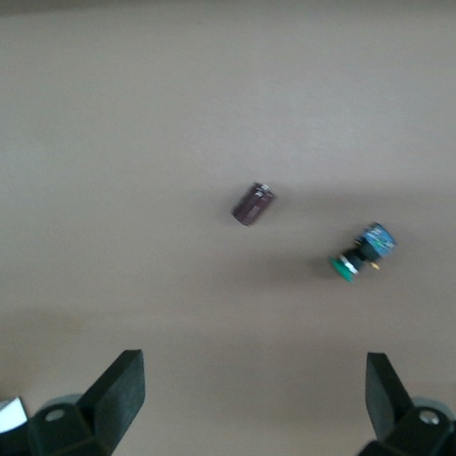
1. If the wrist camera rolled 180 degrees about its lens axis, on which side of the green-capped button near [359, 255] would the dark cylinder near [253, 203] appear, right or left?
right
2. If this image were shown on a transparent display and viewed from its back, is the green-capped button near [359, 255] to the right or left of the dark cylinder near [253, 203]?
left
